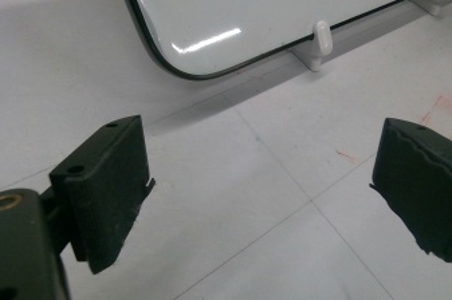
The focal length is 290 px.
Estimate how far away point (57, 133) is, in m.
0.166
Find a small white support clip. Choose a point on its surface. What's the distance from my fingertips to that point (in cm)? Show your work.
Where the fingertips would meet: at (257, 148), depth ~ 10.8 cm
Small white support clip: at (315, 48), depth ~ 20.6 cm
Forward = object depth - fingertip depth = 20.6 - 10.8 = 9.8 cm
Right of the fingertips ~ 4.6 cm
Down from the fingertips ~ -7.5 cm
Distance = sqrt(forward**2 + right**2 + down**2) = sqrt(9.8**2 + 4.6**2 + (-7.5)**2) = 13.2 cm
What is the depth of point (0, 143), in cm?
15.7
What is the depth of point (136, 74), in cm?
19.6
